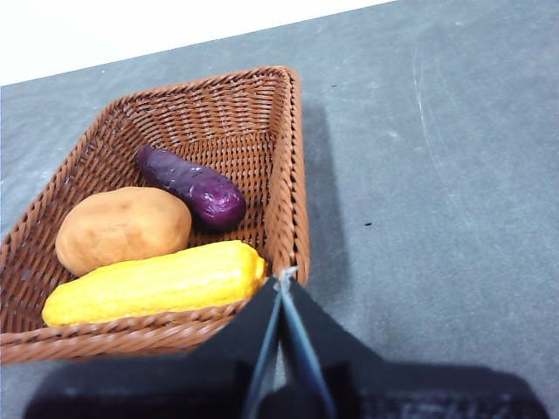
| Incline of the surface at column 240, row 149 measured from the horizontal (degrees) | 3° |
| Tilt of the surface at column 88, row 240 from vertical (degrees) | 40° |
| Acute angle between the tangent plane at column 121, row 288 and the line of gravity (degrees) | 78° |
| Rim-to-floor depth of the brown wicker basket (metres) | 0.05 metres |
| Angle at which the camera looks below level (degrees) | 41° |
